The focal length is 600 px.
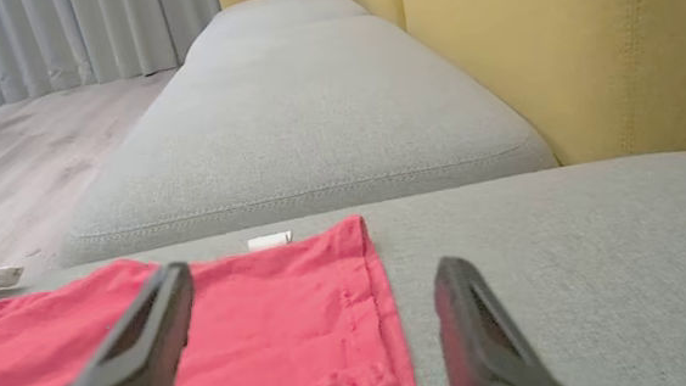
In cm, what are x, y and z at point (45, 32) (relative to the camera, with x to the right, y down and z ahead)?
(-174.4, -94.3, 346.5)

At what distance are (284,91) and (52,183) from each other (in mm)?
1352

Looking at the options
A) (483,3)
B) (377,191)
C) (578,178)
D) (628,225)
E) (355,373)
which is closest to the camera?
(355,373)

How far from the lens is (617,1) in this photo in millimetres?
557

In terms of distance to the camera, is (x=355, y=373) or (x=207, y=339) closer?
(x=355, y=373)

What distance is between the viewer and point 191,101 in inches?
36.12

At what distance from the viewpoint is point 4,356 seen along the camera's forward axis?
30.5 centimetres

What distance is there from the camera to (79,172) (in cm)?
197.4

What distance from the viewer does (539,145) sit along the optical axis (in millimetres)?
649

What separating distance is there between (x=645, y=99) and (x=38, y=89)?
3.720m

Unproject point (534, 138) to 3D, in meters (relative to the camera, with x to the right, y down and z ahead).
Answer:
(0.203, -0.057, 0.657)

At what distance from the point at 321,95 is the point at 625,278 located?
56.1 cm

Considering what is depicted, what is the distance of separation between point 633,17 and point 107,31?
3447 mm

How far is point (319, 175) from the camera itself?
0.611 metres

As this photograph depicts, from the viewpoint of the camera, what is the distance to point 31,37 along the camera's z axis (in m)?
3.465

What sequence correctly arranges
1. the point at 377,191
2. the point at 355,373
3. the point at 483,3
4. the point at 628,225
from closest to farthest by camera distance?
the point at 355,373 → the point at 628,225 → the point at 377,191 → the point at 483,3

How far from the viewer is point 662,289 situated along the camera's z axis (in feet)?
0.968

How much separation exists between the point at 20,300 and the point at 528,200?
0.343 metres

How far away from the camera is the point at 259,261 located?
1.173 ft

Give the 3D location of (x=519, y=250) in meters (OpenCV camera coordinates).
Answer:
(0.101, 0.033, 0.348)

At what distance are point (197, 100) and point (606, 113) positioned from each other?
0.580 metres

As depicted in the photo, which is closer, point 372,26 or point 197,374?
point 197,374

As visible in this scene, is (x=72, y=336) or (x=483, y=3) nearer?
(x=72, y=336)
